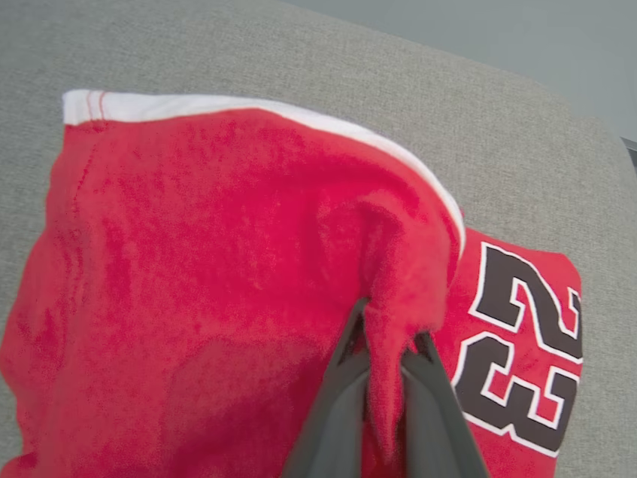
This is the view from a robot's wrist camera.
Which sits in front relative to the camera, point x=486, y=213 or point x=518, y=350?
point x=518, y=350
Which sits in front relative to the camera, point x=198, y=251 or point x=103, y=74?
point x=198, y=251
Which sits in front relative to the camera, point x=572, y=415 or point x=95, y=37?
point x=572, y=415
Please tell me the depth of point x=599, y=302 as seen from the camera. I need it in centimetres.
21.5
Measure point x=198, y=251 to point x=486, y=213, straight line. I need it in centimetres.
16.9
